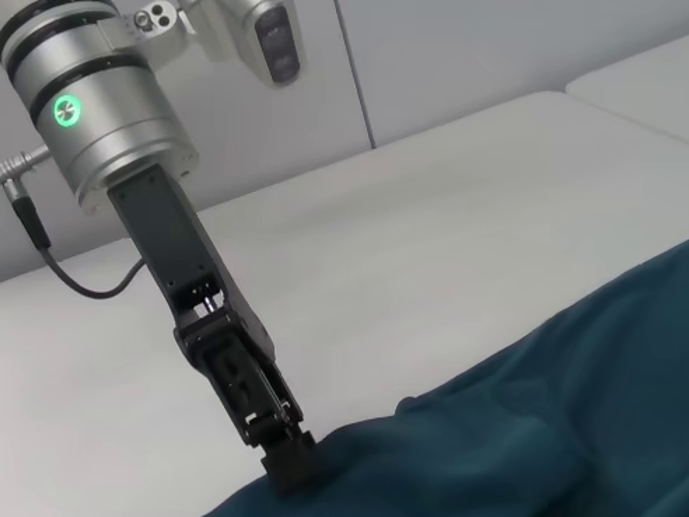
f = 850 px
Let me know the depth of the surface at column 339, row 6.
[A] 384 mm [B] 206 mm [C] 111 mm [D] 714 mm
[D]
I need to know which of the surface at column 88, row 498 and the surface at column 273, row 121 is farther from the camera.
[A] the surface at column 273, row 121 [B] the surface at column 88, row 498
[A]
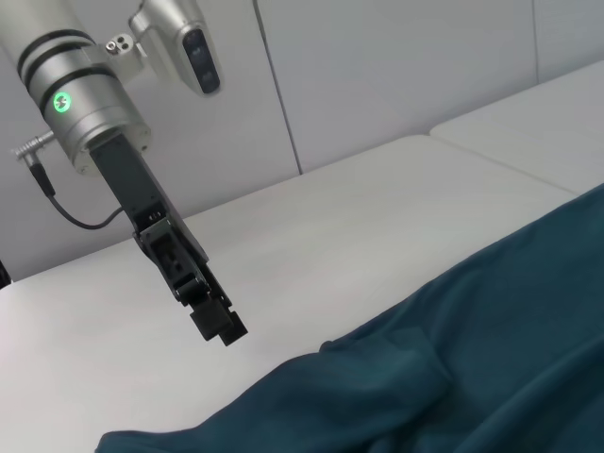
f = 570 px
Let me know the depth of the surface at column 556, row 190.
[A] 976 mm [B] 566 mm
[B]
I need to know which of the surface at column 522, row 92 and the surface at column 478, row 187 is farther from the camera.
[A] the surface at column 478, row 187 [B] the surface at column 522, row 92
[B]
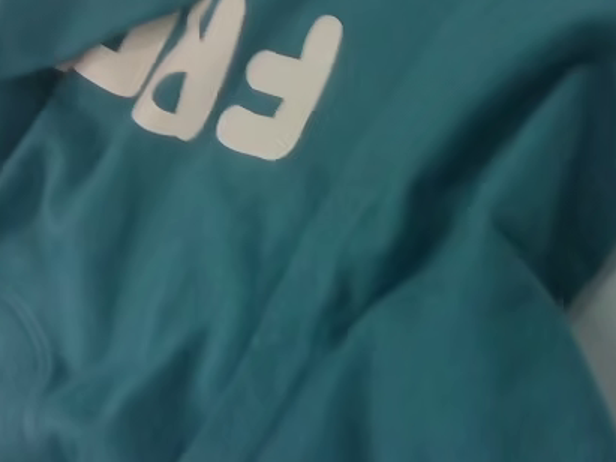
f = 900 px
Let me know the depth of the surface at column 90, row 140.
[A] 309 mm [B] 149 mm [C] 72 mm
[A]
I need to know which of the surface at column 63, row 80 and the surface at column 460, row 386 is farther from the camera.
[A] the surface at column 63, row 80 [B] the surface at column 460, row 386
[A]
